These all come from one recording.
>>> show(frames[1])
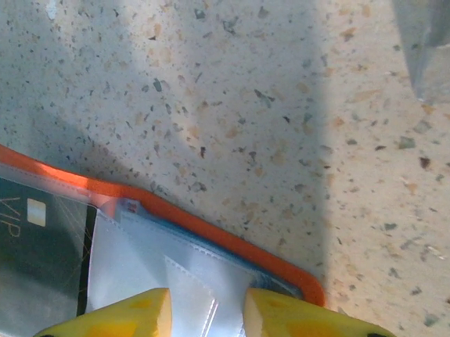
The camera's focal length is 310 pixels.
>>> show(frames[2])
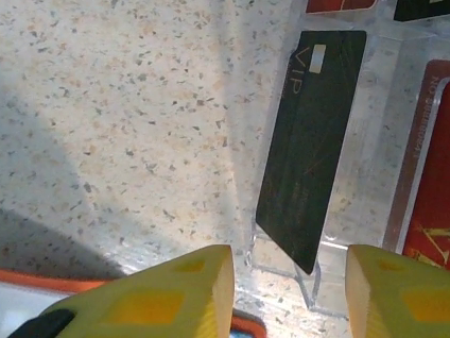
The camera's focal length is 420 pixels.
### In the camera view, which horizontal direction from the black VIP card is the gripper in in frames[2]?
left

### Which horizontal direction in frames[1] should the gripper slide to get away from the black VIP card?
right

